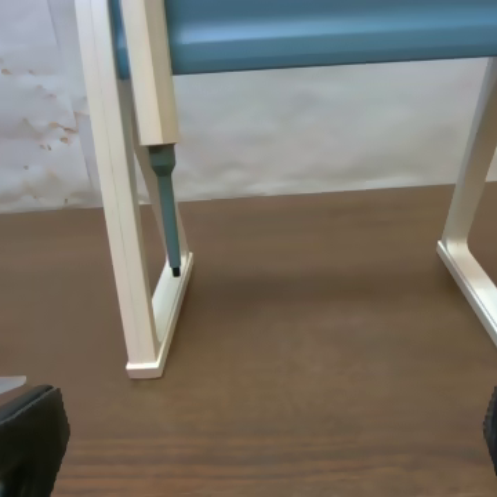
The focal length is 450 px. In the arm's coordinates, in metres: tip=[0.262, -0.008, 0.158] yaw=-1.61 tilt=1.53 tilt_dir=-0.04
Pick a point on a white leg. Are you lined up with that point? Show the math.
White leg: at (149, 312)
Going straight down, the gripper lands: below the picture
Gap right in the picture ≈ -0.103 m
Gap up in the picture ≈ 0.197 m
Picture right, in the arm's axes = (cos(yaw), sin(yaw)) = (cos(-1.61), sin(-1.61)) = (-0.039, -0.999)
Picture up, in the arm's axes = (-sin(yaw), cos(yaw)) = (0.999, -0.039)
Move = gap right × picture right + gap up × picture up = -0.103 × (-0.039, -0.999) + 0.197 × (0.999, -0.039) = (0.201, 0.095) m
Target = tip + move = (0.262, -0.008) + (0.201, 0.095) = (0.463, 0.087) m
Length of the move = √(0.201² + 0.095²) = 0.222 m
Lined up (within 0.02 m)? 0.222 ≥ 0.02, so no
